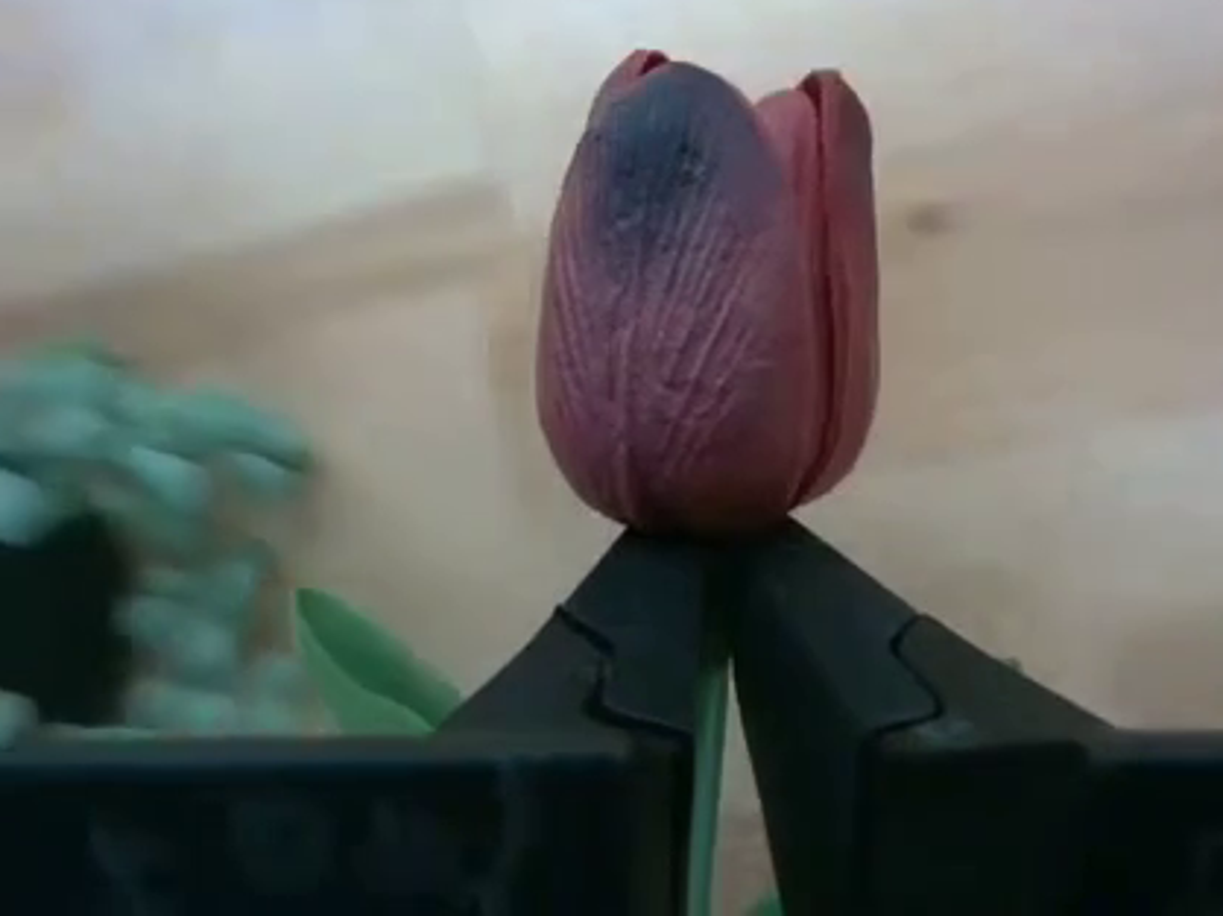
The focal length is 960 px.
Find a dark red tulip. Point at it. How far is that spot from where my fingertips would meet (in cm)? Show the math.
Where the fingertips would meet: pixel (734, 543), depth ~ 10.9 cm
Dark red tulip: pixel (709, 355), depth ~ 8.9 cm
Ahead = object depth - fingertip depth = 8.9 - 10.9 = -2.0 cm
Right of the fingertips ~ -0.4 cm
Down from the fingertips ~ -2.1 cm
Total distance = sqrt(ahead**2 + right**2 + down**2) = sqrt((-2.0)**2 + (-0.4)**2 + (-2.1)**2) = 2.9 cm
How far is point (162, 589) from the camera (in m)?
0.143
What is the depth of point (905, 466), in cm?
13.5
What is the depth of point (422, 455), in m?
0.153
